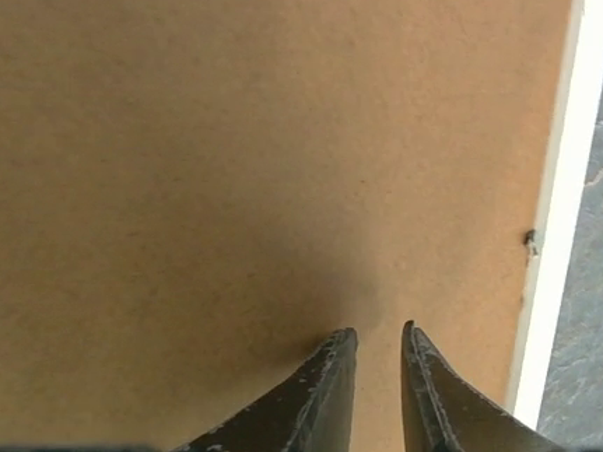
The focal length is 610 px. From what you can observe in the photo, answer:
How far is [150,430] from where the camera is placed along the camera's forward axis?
0.408 feet

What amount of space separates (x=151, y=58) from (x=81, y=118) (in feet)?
0.050

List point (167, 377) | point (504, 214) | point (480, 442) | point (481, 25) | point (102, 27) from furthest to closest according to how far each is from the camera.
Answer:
point (504, 214)
point (481, 25)
point (167, 377)
point (102, 27)
point (480, 442)

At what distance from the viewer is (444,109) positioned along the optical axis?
149 millimetres

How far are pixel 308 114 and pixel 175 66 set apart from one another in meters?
0.029

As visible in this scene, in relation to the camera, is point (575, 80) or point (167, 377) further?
point (575, 80)

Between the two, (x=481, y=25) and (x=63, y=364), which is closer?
(x=63, y=364)

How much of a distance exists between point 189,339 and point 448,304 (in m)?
0.080

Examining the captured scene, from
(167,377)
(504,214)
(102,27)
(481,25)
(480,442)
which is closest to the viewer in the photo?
(480,442)

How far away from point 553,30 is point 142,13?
11.5 cm

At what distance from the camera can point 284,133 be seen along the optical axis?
124mm

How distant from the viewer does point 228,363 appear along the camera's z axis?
5.17 inches

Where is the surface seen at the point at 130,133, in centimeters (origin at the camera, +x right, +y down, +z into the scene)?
(-2.8, -1.5, 10.8)

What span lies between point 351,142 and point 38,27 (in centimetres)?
6.4

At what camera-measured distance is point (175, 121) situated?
11.1 cm

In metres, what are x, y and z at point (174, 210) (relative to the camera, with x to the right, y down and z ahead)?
(-0.023, -0.003, 0.115)

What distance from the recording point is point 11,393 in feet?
0.354

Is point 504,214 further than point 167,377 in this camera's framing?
Yes

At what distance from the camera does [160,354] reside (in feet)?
0.399

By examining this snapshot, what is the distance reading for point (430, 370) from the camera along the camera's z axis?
107 mm

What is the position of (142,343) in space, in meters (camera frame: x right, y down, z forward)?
(-0.030, 0.023, 0.119)

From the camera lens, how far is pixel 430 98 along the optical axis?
145 mm
